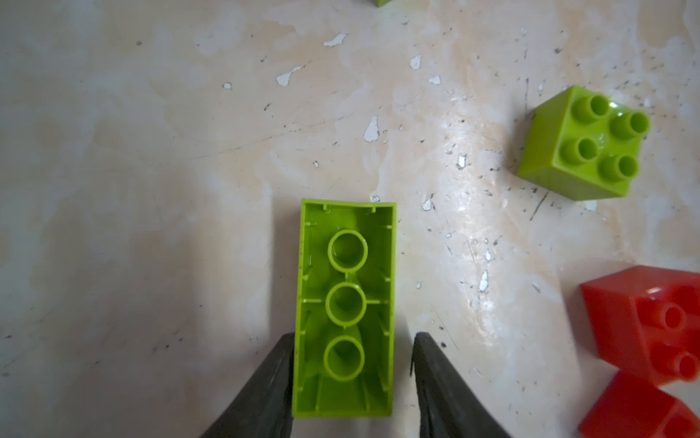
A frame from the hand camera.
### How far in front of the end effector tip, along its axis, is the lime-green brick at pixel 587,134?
3.5 cm.

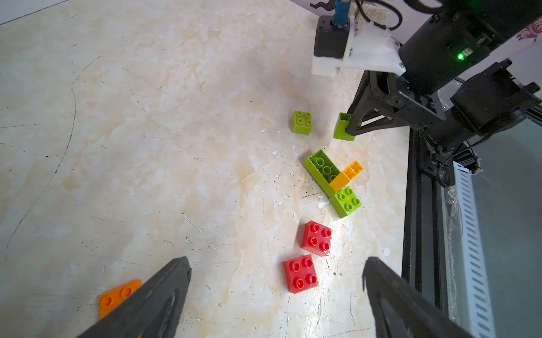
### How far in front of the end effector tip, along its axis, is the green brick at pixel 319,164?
19.4 cm.

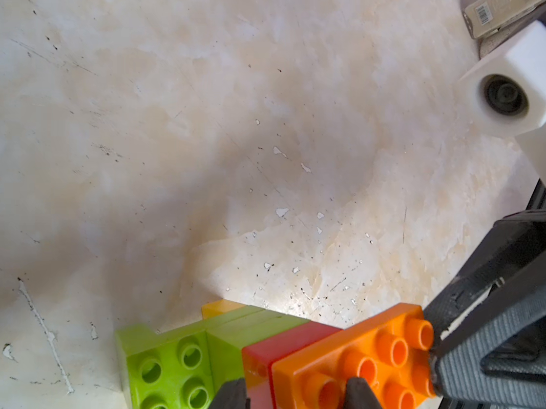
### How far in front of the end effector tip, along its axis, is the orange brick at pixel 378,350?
1.4 cm.

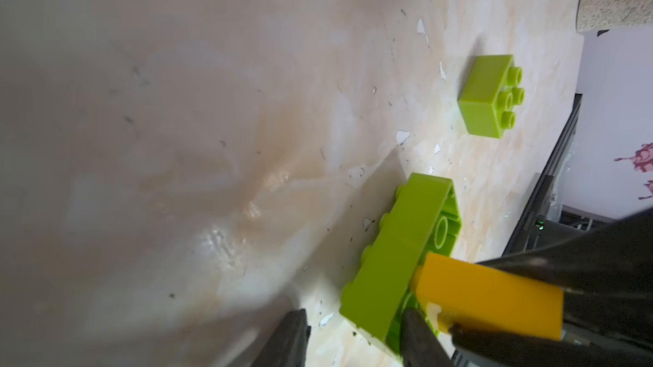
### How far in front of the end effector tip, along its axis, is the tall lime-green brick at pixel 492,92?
8.1 cm.

